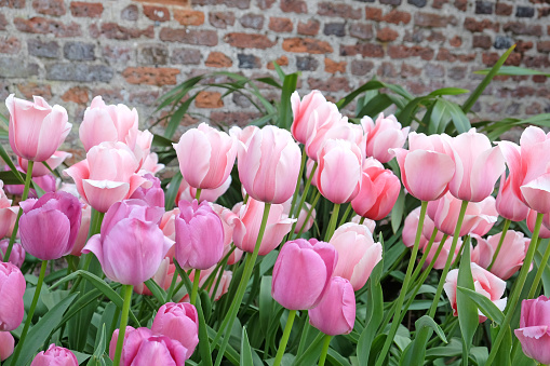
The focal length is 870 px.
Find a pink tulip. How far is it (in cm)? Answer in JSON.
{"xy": [130, 242], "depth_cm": 72.3}
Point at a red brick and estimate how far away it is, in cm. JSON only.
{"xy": [48, 27], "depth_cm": 264.5}
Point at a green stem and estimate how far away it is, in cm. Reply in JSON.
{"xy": [499, 243], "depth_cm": 102.2}
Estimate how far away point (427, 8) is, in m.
3.308
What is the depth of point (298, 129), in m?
1.126
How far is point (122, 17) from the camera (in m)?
2.759
